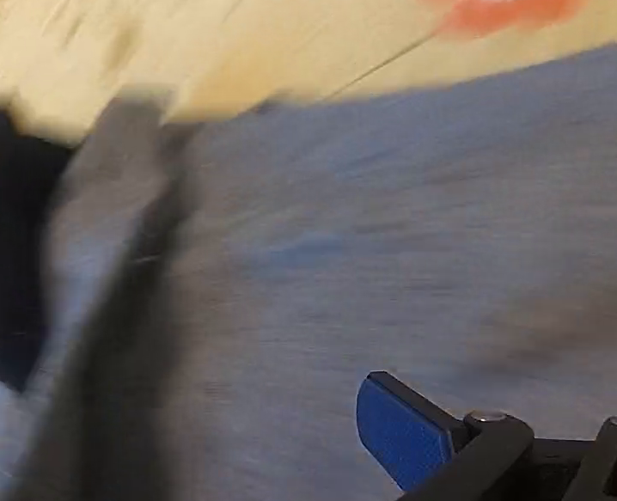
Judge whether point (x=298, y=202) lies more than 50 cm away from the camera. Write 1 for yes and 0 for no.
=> 0
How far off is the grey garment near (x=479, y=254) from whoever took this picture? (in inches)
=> 8.8 in.
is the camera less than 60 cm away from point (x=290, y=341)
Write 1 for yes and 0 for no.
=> 1
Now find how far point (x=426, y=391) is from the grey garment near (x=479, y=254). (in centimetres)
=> 5.3 cm.
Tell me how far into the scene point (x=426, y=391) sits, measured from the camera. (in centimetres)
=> 20.1 cm.
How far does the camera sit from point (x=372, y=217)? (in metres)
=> 0.253 m.
